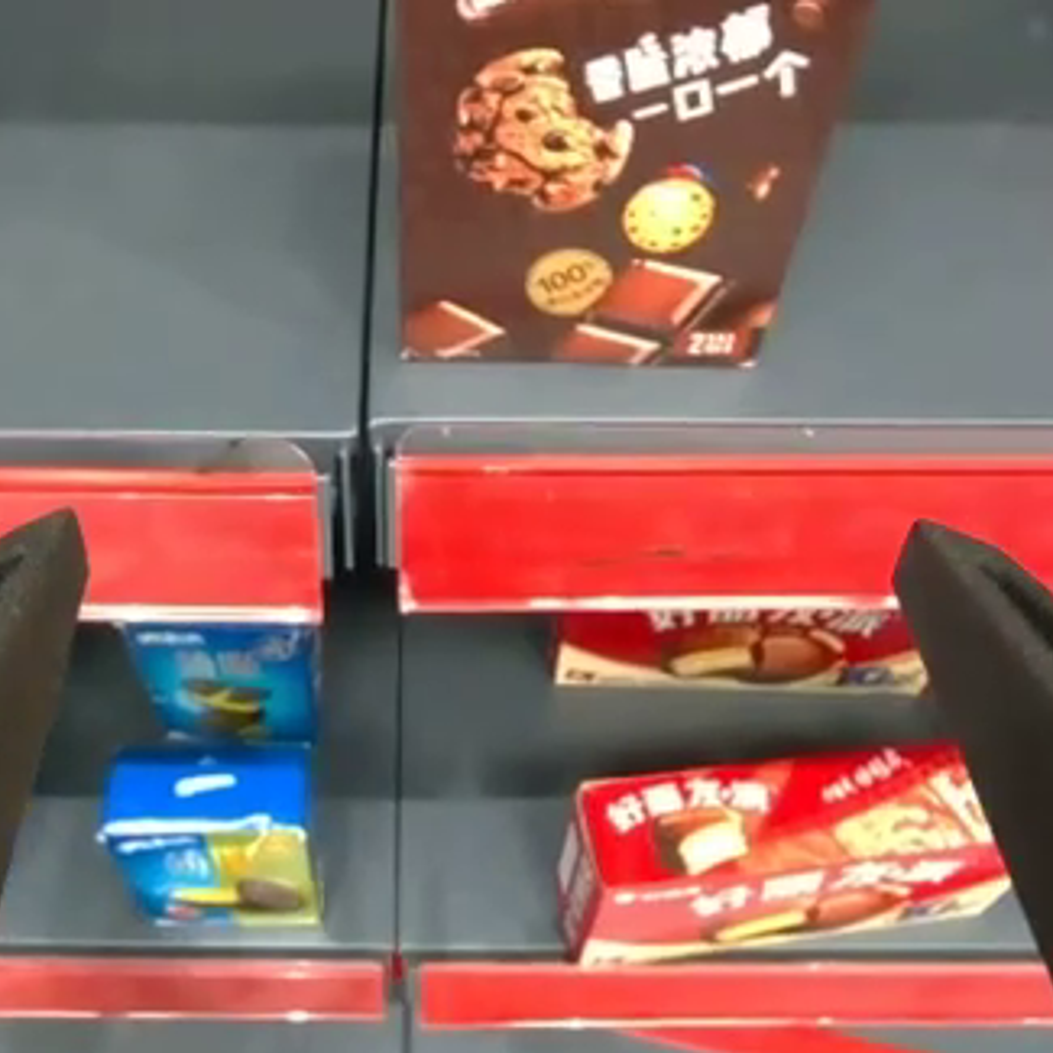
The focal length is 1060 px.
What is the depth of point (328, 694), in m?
0.68
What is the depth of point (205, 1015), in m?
0.61
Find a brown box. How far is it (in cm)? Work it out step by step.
Pixel: (617, 124)
Endpoints: (403, 183), (811, 183)
Span in pixels = 811 - 403 = 408 px
True span ≈ 8.7 cm
Distance from the camera = focal length · true span / span in pixels = 1060 · 8.7 / 408 = 22.6 cm
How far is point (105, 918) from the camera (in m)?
0.59
